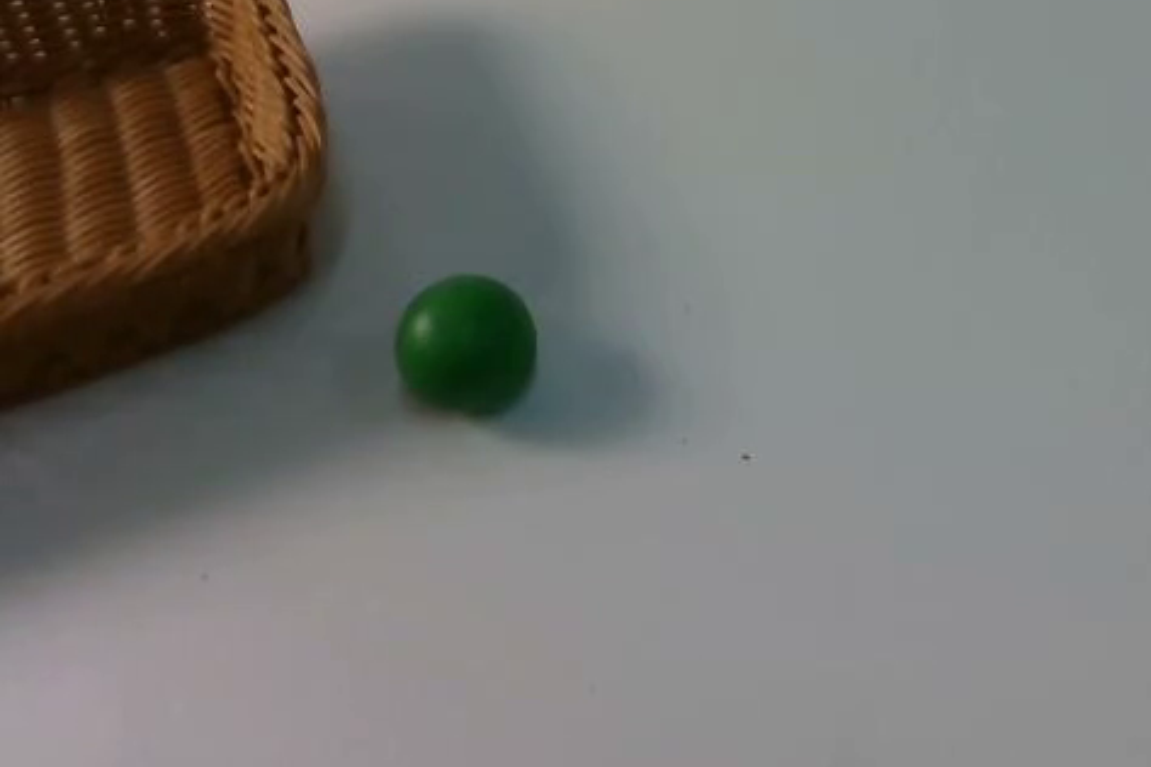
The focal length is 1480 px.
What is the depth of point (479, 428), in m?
0.480
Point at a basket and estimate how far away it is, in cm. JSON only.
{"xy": [146, 122], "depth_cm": 57.2}
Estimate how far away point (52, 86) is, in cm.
58.8
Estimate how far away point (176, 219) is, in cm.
53.5
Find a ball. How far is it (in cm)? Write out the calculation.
Position in the image: (467, 343)
Edge pixels: (394, 347), (537, 347)
Span in pixels = 537 - 394 = 143 px
Actual span ≈ 4.4 cm
Distance from the camera = focal length · actual span / span in pixels = 1480 · 4.4 / 143 = 45.5 cm
